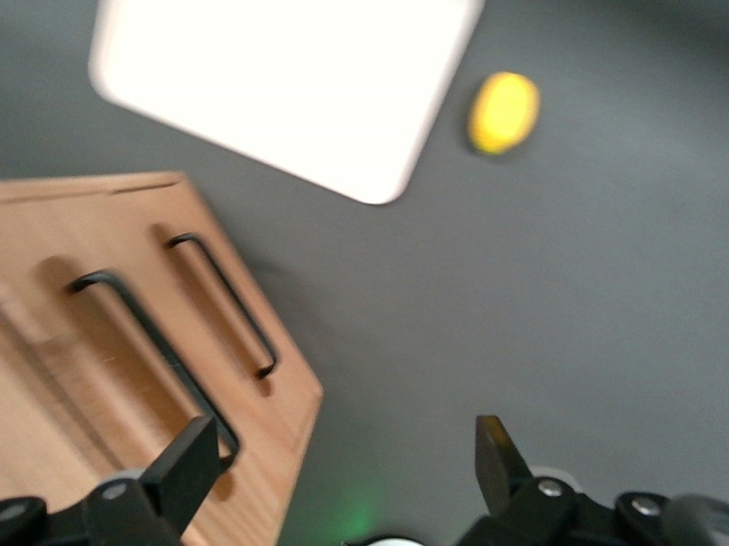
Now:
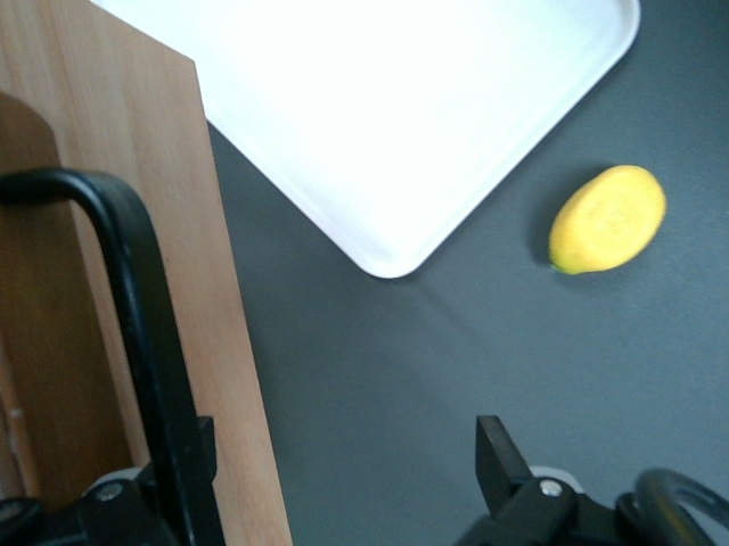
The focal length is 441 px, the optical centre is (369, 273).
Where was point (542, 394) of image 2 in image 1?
[509, 240]
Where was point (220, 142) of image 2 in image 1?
[237, 152]
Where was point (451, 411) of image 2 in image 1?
[457, 274]
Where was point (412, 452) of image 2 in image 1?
[441, 312]
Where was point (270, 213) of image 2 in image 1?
[290, 188]
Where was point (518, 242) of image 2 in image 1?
[460, 147]
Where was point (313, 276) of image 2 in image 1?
[335, 220]
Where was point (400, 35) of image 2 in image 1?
[337, 38]
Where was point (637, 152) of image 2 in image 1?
[513, 64]
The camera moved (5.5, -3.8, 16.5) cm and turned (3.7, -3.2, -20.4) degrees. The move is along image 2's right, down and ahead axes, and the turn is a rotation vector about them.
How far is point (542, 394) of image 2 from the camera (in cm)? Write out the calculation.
Match in image 1: (509, 240)
Lens distortion: small
Corrected for the turn = (509, 240) rotated by (-3.7, 3.2, 20.4) degrees = (534, 324)
Shift in y = 324 - 394 = -70 px
Pixels from centre = 324 - 273 = 51 px
Depth = (focal length × move down - pixels from centre × move ahead) / shift = (441 × (-3.8) - 51 × 16.5) / (-70) = (-1675.8 - 841.5) / (-70) = -2517.3 / (-70) = 36.0 cm
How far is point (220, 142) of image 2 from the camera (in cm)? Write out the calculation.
Match in image 1: (237, 152)
Lens distortion: small
Corrected for the turn = (237, 152) rotated by (-3.7, 3.2, 20.4) degrees = (309, 150)
Shift in x = 309 - 220 = 89 px
Pixels from centre = 309 - 369 = -60 px
Depth = (focal length × move right - pixels from centre × move ahead) / shift = (441 × 5.5 - (-60) × 16.5) / 89 = (2425.5 - (-990)) / 89 = 3415.5 / 89 = 38.4 cm
